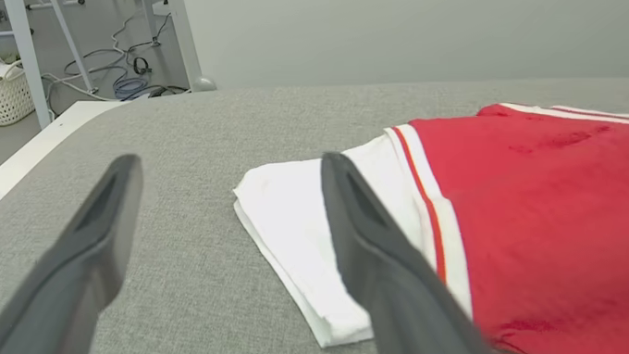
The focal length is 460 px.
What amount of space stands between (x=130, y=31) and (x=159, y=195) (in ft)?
5.599

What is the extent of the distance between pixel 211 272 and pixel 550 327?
0.157m

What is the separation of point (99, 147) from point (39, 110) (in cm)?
82.5

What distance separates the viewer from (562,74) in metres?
0.618

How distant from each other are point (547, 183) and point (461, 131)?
0.225 feet

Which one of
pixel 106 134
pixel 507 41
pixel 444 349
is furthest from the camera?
pixel 507 41

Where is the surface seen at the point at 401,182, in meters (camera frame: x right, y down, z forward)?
(0.049, 0.002, 0.283)

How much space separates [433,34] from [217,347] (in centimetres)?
52.1

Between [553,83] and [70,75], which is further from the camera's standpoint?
[70,75]

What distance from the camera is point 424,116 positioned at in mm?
365

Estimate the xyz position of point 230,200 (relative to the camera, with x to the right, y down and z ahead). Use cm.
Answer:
(-5.6, 1.6, 29.9)

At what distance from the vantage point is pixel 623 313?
196 millimetres

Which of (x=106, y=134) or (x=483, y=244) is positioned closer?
(x=483, y=244)

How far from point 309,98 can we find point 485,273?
0.238 m

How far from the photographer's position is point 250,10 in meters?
0.643

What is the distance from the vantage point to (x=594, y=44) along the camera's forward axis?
590 millimetres

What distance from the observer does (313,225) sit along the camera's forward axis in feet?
0.857

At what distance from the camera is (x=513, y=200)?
9.89 inches

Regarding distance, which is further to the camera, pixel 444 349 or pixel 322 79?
pixel 322 79

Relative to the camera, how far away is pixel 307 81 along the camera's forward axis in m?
0.701

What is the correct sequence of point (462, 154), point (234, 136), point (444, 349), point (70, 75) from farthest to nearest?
point (70, 75)
point (234, 136)
point (462, 154)
point (444, 349)

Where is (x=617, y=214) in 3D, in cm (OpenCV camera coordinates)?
(13.8, 1.6, 24.1)

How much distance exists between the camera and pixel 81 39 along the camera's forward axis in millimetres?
1748
